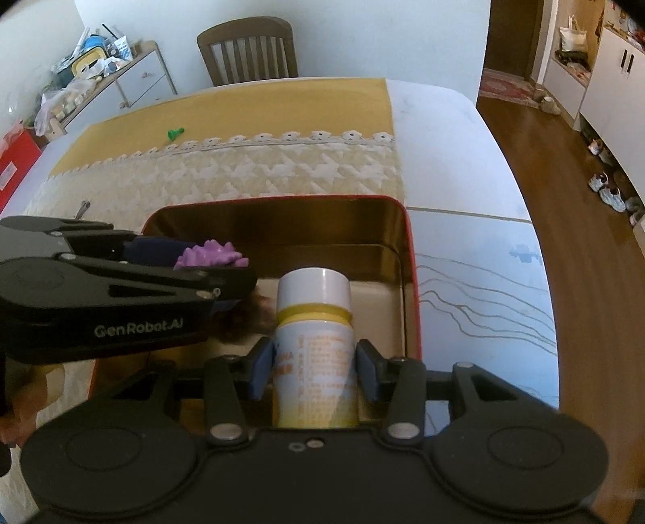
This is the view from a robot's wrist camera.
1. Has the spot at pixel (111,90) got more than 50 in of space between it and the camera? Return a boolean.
False
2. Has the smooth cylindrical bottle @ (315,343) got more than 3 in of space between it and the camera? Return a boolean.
True
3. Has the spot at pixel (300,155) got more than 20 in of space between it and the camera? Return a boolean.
False
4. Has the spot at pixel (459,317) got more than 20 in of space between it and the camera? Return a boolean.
False
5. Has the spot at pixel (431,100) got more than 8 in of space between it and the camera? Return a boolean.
True
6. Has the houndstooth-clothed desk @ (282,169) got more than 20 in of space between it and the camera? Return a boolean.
False
